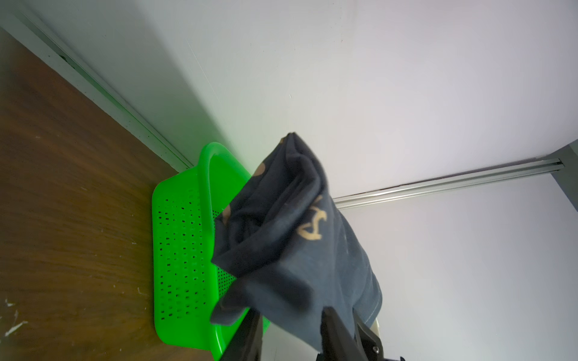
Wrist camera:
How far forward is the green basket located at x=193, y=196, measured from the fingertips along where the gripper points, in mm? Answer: 153 millimeters in the pointing direction.
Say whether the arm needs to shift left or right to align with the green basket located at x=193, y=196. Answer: Left!
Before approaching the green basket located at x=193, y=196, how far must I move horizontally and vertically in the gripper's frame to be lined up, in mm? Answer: Move the gripper 115 millimeters left and 32 millimeters down.
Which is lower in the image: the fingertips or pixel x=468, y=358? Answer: In the image, pixel x=468, y=358 appears lower than the fingertips.
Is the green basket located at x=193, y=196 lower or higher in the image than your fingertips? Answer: In the image, the green basket located at x=193, y=196 appears higher than the fingertips.
